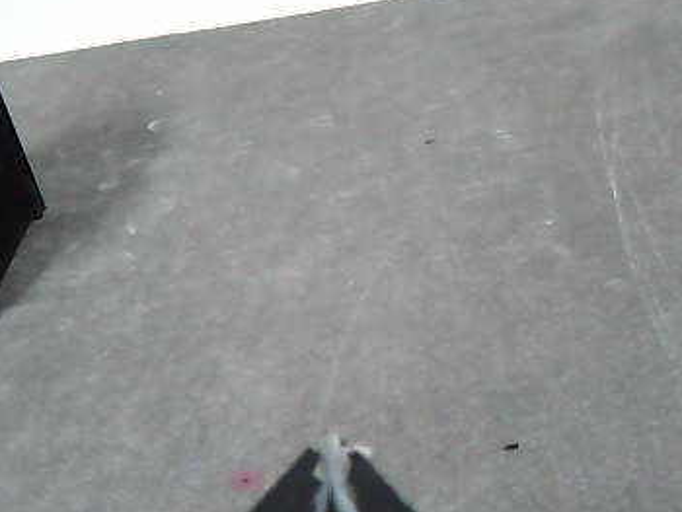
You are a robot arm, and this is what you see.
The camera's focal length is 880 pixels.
(1) How much distance separates the camera from the point at x=137, y=402, in cm?
Solution: Its depth is about 33.6cm.
(2) How much distance separates the camera from the point at x=174, y=203, in cm?
Solution: Its depth is about 47.6cm.
(3) How much distance separates the camera from the point at x=640, y=296, in cm?
Solution: Its depth is about 34.4cm.
(4) How much distance separates the camera from the point at x=605, y=374, in cm?
Solution: Its depth is about 31.0cm.
(5) How much distance separates the camera from the point at x=679, y=108, in cm?
Solution: Its depth is about 47.7cm.
(6) How much distance separates the camera from the point at x=447, y=411, in cm?
Solution: Its depth is about 30.7cm.
(7) How much is the distance from the point at x=447, y=411 to the point at x=137, y=402, in cm?
Solution: Roughly 11.9cm.
(8) The point at x=328, y=164 is how far from the camera, in cm?
Solution: It's about 48.7cm away.
